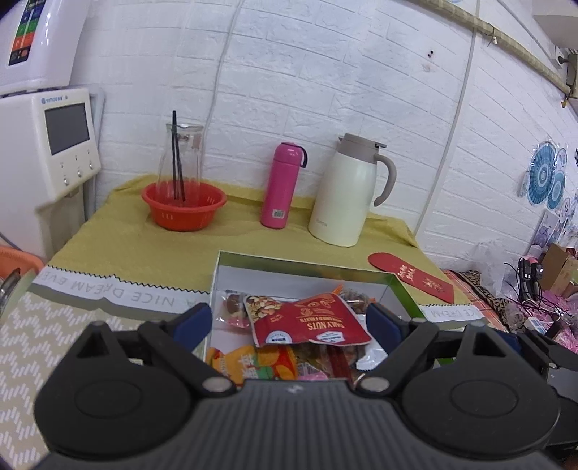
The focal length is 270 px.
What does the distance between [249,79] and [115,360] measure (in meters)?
0.627

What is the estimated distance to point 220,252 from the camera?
0.352m

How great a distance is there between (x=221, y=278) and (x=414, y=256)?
544mm

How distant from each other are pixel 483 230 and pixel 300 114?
2.735 feet

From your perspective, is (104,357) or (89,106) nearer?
(104,357)

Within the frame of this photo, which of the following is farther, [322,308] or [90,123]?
[90,123]

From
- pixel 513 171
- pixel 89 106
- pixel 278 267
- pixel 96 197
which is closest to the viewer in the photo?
pixel 278 267

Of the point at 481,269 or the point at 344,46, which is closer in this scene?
the point at 344,46

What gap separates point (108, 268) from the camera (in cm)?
34.2

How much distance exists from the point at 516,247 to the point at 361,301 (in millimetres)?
1175

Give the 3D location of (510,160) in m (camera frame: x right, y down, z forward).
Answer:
(0.816, -0.307, 0.761)

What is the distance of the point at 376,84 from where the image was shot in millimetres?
585

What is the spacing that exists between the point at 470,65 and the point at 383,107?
0.368 meters

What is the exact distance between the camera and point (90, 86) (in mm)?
430

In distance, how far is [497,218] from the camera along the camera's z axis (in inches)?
34.68

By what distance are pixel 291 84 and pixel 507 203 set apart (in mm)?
949

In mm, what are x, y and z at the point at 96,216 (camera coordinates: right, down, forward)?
(-432, -52, 457)

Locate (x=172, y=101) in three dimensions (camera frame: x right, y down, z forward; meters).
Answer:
(-0.294, -0.326, 0.518)

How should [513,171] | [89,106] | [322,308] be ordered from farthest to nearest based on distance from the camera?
[513,171] → [89,106] → [322,308]

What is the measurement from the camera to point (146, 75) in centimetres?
47.0

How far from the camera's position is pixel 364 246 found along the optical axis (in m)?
0.672

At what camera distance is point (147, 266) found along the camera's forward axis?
1.249ft

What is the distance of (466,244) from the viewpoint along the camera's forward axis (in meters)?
0.902
